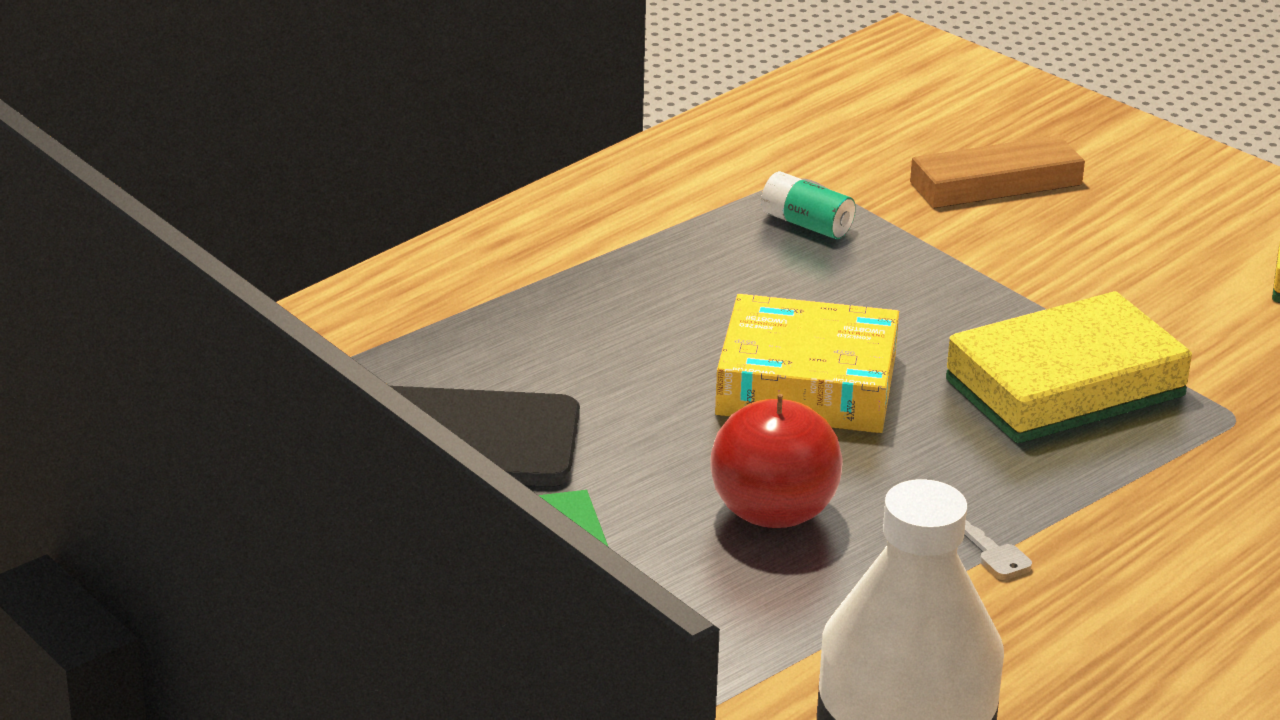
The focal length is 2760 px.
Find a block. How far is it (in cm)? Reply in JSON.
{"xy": [997, 171], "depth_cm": 165.1}
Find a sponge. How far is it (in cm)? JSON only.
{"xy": [1067, 366], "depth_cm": 145.0}
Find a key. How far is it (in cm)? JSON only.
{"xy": [999, 556], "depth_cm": 134.8}
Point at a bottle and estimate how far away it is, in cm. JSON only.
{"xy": [913, 623], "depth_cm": 101.8}
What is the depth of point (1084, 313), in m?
1.50
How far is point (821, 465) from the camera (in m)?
1.34
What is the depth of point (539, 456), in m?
1.41
